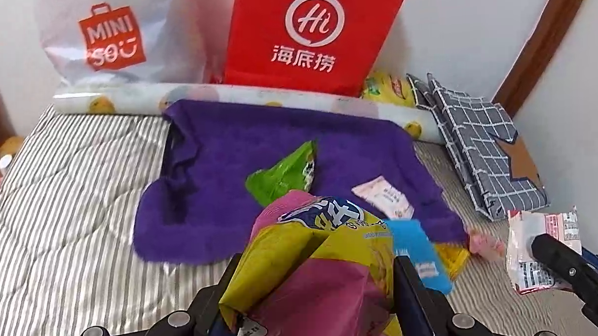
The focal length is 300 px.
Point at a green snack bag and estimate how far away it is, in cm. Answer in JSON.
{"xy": [283, 177], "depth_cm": 31.0}
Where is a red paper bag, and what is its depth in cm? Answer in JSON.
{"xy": [316, 12], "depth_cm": 38.1}
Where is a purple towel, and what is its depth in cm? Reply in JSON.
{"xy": [237, 164], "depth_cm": 35.7}
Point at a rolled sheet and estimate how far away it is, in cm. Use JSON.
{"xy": [118, 100], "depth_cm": 33.2}
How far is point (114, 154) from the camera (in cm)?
31.0
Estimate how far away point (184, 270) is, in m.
0.248
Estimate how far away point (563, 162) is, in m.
0.554
